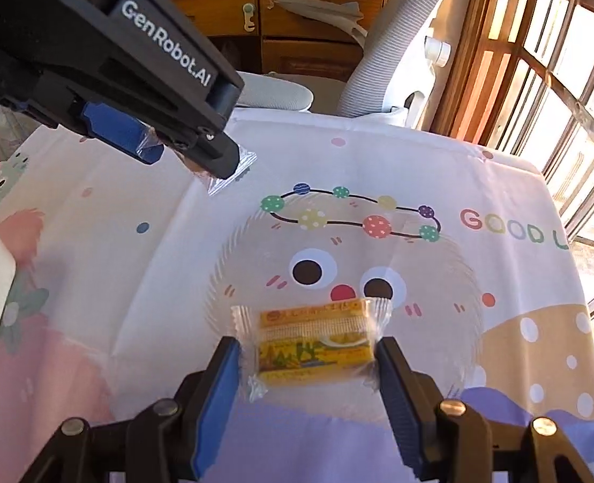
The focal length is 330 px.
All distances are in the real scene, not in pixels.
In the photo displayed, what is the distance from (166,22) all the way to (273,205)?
0.179m

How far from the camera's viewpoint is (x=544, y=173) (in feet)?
1.301

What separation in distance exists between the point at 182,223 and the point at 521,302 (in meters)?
0.246

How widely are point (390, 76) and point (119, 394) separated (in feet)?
1.425

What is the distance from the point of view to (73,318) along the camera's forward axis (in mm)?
179

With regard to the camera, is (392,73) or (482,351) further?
(392,73)

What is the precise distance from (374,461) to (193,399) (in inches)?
4.28

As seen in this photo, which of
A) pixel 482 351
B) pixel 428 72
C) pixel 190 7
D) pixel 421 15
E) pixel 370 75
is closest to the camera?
pixel 482 351

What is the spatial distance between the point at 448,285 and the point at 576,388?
12.2cm

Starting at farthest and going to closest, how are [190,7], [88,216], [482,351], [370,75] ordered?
[190,7] → [370,75] → [88,216] → [482,351]

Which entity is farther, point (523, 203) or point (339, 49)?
point (339, 49)

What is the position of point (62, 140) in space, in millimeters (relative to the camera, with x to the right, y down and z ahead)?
(-297, -132, 323)

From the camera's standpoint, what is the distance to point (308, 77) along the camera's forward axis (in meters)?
0.786

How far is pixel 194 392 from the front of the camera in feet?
0.258

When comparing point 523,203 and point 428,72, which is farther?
point 428,72

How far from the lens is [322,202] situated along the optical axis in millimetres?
238

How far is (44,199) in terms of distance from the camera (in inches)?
10.06

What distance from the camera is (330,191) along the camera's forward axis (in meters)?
0.246

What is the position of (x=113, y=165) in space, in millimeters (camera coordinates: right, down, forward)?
(-178, -75, 277)

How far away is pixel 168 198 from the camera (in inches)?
9.64

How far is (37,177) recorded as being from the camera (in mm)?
281

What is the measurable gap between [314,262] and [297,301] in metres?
0.029

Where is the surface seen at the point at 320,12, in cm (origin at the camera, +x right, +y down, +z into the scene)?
(5.3, -59.0, 69.2)
